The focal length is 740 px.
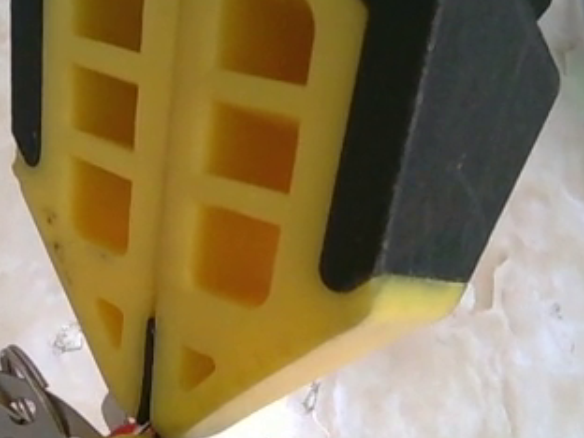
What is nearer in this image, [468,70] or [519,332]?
[468,70]

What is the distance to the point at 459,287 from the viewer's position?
0.09 meters

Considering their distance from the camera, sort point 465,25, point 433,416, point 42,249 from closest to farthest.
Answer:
point 465,25
point 42,249
point 433,416

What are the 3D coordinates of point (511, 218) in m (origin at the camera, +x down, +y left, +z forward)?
(-0.001, -0.089, 0.314)

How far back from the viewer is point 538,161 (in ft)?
1.12

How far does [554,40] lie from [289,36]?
1.171ft

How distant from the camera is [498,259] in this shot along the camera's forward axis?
300 millimetres

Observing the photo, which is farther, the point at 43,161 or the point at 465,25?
the point at 43,161

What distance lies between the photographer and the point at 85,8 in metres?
0.08

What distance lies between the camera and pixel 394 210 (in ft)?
0.21

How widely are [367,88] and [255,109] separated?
0.01m

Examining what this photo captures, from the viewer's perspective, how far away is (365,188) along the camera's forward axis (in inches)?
2.56

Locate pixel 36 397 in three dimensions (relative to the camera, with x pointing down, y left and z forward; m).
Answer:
(0.027, 0.038, 0.107)

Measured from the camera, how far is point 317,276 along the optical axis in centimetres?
7.0

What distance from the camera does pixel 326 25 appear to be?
63mm

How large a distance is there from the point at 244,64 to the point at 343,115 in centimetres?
1.3

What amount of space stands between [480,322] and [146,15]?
0.23 meters

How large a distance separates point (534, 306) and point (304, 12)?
0.25 m

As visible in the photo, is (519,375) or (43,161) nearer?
(43,161)

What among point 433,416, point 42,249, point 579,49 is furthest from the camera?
point 579,49

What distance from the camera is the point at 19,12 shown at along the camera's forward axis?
0.08m

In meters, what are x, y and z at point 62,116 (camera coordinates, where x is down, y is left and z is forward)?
(-0.012, 0.027, 0.083)

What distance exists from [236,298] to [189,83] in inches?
0.90
